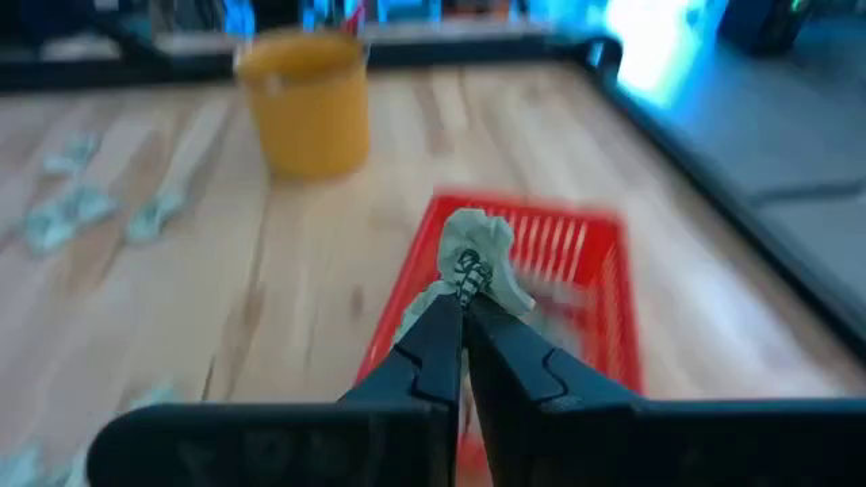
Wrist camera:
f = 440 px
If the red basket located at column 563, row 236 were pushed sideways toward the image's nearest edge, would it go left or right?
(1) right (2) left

1

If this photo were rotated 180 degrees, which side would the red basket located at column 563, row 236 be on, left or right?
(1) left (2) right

1

